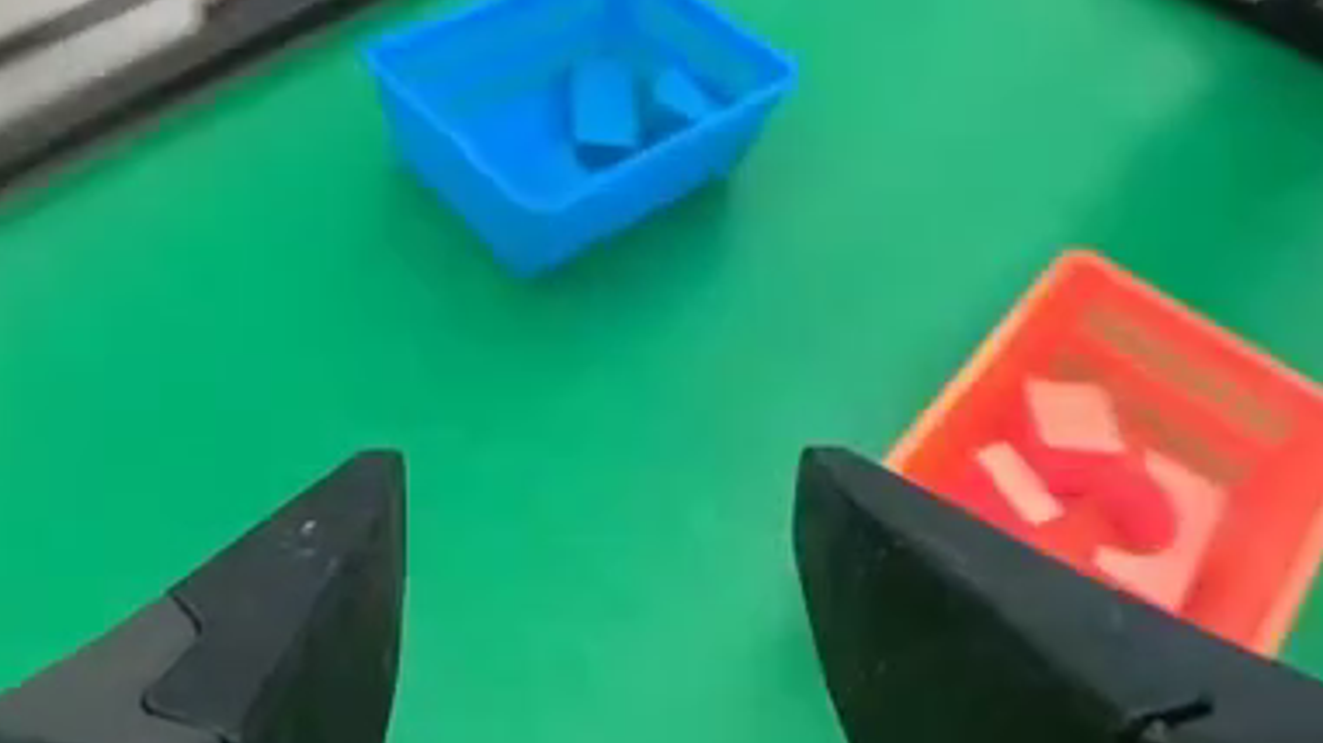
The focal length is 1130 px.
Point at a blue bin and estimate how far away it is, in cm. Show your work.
Position in the image: (473, 71)
Edges: (419, 176), (730, 21)
Apparent size = sqrt((730 - 419)^2 + (176 - 21)^2) = 347 px
Physical size: about 15.4 cm
Depth = focal length * physical size / apparent size = 1130 * 15.4 / 347 = 50.1 cm
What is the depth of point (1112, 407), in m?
0.426
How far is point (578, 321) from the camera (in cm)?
44.6
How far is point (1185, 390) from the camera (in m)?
0.405
